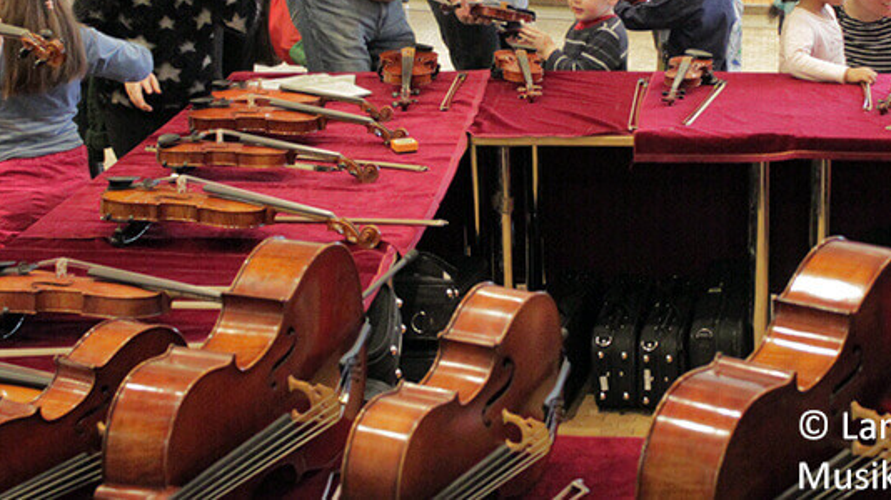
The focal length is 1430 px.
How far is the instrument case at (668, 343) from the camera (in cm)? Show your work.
Edge pixels: (665, 280), (654, 407)
Actual size ≈ 30.2 cm
Apparent size = sqrt((665 - 654)^2 + (407 - 280)^2) = 127 px
Distance from the camera = focal length * actual size / apparent size = 1430 * 30.2 / 127 = 340.0 cm
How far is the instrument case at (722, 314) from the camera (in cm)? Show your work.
Edge pixels: (719, 262), (718, 354)
Actual size ≈ 22.3 cm
Apparent size = sqrt((719 - 718)^2 + (354 - 262)^2) = 92 px
Distance from the camera = focal length * actual size / apparent size = 1430 * 22.3 / 92 = 346.6 cm
